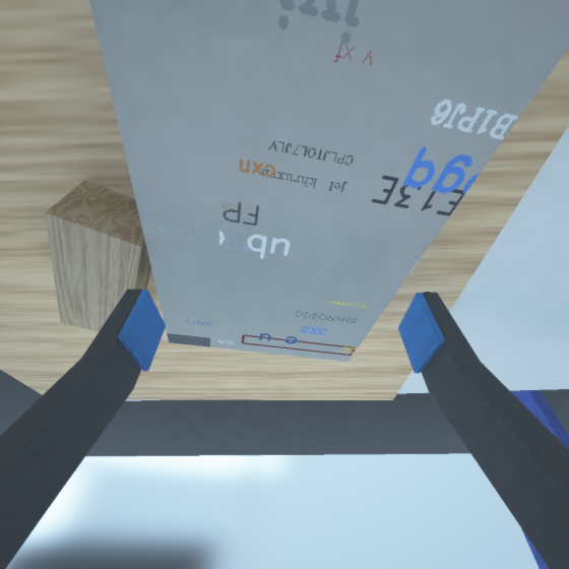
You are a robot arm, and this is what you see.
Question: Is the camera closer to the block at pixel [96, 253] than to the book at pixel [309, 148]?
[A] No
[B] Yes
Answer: A

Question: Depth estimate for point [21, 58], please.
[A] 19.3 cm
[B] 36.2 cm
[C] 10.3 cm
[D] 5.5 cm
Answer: C

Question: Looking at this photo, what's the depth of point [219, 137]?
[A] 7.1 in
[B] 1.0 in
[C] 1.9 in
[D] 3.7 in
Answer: D

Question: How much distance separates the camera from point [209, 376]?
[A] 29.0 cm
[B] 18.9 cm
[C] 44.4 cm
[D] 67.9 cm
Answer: A

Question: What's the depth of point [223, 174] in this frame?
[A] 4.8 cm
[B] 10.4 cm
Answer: B

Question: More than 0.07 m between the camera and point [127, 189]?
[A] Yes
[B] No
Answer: A

